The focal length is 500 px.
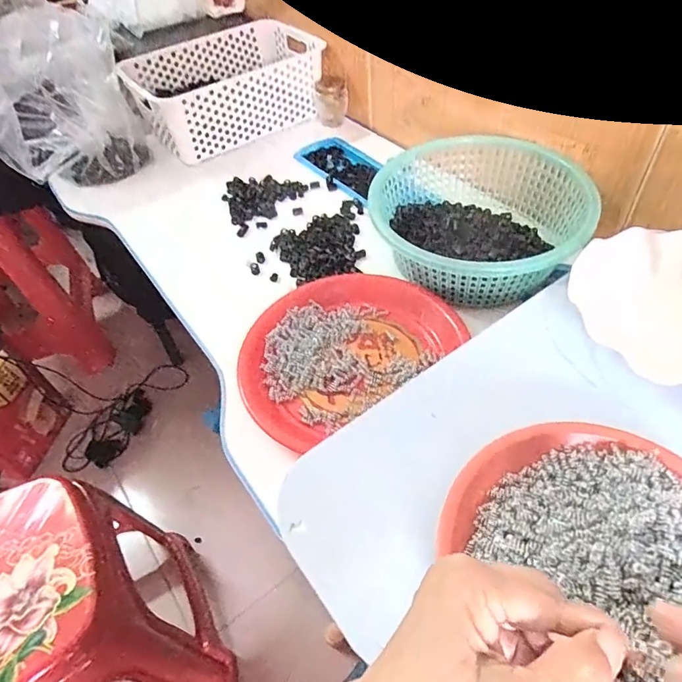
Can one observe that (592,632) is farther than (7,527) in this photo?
No

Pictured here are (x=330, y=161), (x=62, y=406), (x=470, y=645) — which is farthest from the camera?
(x=62, y=406)

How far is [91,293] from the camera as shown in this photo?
54.25 inches

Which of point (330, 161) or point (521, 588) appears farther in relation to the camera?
point (330, 161)

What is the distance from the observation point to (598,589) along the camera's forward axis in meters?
0.283

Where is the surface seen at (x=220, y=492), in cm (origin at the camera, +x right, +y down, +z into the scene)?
(-25.9, 32.4, 106.5)

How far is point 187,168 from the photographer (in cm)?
78.9

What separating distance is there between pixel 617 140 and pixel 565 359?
258mm

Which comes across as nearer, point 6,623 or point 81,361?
point 6,623

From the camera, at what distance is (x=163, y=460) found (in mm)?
1117

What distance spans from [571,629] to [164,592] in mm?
929

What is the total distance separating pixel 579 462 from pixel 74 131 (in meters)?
0.788

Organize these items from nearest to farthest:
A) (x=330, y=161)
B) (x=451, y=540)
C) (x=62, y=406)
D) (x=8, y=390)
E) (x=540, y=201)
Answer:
1. (x=451, y=540)
2. (x=540, y=201)
3. (x=330, y=161)
4. (x=8, y=390)
5. (x=62, y=406)

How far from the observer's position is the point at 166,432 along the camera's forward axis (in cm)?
116.8

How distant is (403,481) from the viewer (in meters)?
0.377

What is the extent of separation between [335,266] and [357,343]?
12.2 cm

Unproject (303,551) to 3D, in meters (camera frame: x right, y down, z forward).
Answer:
(-0.026, 0.143, 0.337)

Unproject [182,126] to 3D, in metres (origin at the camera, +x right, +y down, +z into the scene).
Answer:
(-0.232, -0.312, 0.723)

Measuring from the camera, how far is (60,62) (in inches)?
26.97

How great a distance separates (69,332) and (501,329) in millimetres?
1271

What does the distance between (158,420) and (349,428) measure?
0.934 m

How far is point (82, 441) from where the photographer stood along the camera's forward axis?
1.145 meters

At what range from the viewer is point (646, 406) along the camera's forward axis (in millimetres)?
390
